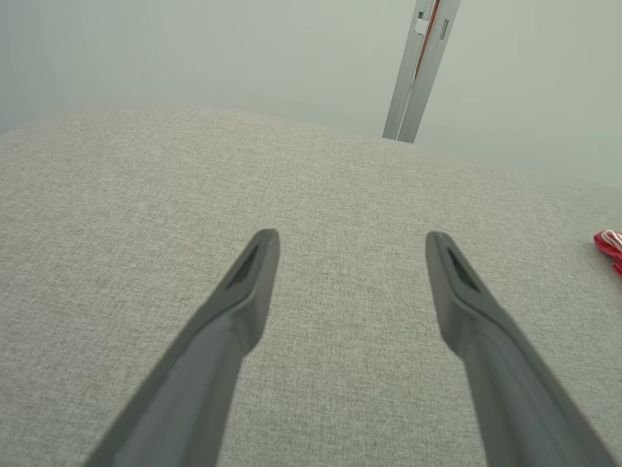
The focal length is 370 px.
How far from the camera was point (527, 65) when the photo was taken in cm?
69.3

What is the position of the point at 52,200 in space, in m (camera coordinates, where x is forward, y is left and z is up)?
(0.279, 0.190, 0.025)

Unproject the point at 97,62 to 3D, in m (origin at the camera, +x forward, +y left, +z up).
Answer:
(0.768, 0.442, 0.355)

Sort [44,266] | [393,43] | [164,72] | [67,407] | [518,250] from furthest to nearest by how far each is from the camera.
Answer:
1. [164,72]
2. [393,43]
3. [518,250]
4. [44,266]
5. [67,407]

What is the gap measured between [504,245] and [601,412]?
0.138 metres

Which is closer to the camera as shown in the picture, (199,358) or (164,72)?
(199,358)

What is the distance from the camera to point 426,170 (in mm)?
395

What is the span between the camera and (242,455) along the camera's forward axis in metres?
0.168

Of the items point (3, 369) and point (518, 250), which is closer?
point (3, 369)

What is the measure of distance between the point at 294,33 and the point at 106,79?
1.362ft

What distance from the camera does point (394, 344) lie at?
0.214 m

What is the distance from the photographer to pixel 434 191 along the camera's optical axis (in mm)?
355

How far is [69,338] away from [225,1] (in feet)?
2.263

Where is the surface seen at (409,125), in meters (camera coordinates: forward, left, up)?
(0.795, -0.222, 0.242)

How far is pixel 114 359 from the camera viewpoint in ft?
0.628

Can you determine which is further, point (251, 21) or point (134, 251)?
point (251, 21)

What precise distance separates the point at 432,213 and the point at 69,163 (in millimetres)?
319

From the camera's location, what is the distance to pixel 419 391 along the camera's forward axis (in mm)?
195

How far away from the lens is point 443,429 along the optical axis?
183 mm

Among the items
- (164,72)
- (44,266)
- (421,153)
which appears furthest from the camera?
(164,72)

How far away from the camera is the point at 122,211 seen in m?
0.275

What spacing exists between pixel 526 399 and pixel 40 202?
321 millimetres

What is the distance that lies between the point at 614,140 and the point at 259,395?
97.6 cm
